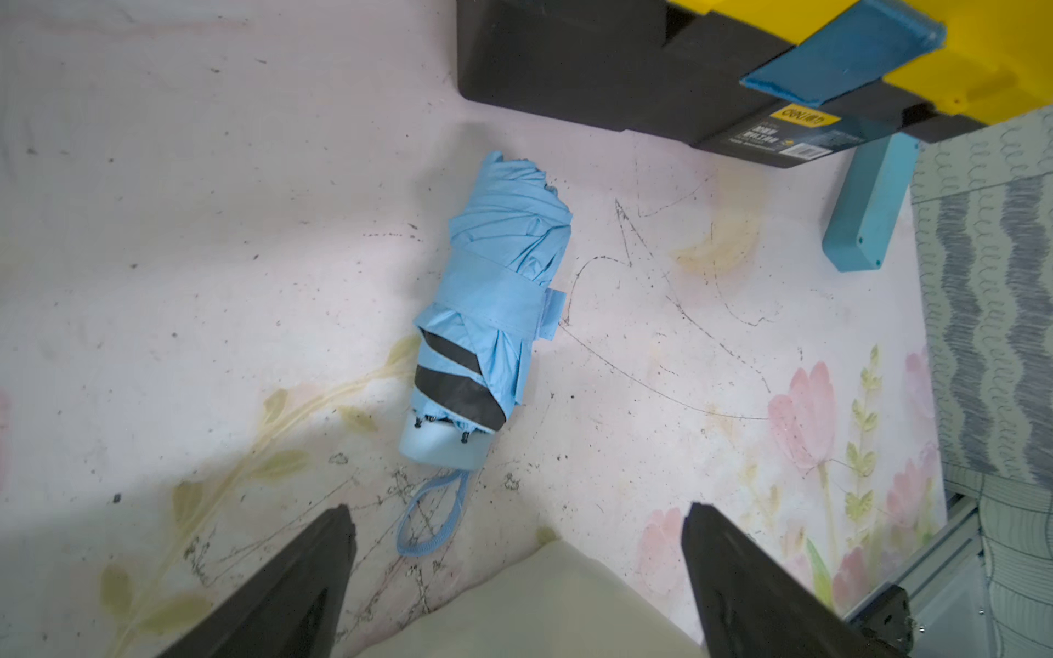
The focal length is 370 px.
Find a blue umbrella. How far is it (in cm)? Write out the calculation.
Location: (495, 307)
Endpoints: (403, 555), (540, 170)
Size in the image = √((540 − 403)² + (555 − 170)²) = 409 px
Actual size ≈ 23.1 cm
Depth = focal length × actual size / size in the image = 370 × 23.1 / 409 = 20.9 cm
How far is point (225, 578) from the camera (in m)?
0.20
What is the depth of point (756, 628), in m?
0.07
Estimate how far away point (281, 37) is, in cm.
20.4
